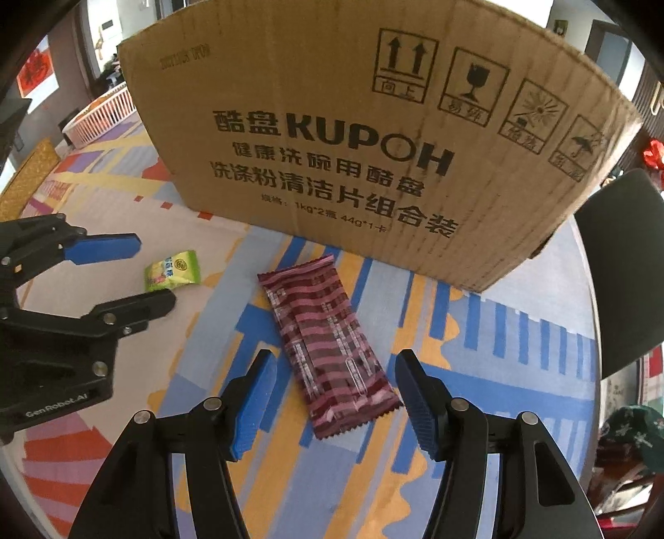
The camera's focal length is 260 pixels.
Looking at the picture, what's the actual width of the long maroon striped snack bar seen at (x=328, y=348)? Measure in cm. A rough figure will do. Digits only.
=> 4
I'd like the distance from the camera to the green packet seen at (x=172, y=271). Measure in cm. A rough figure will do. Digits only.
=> 14
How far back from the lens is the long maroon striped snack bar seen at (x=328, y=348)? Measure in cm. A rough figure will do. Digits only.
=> 13
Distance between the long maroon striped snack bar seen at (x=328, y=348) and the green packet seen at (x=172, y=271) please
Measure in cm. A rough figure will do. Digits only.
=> 11
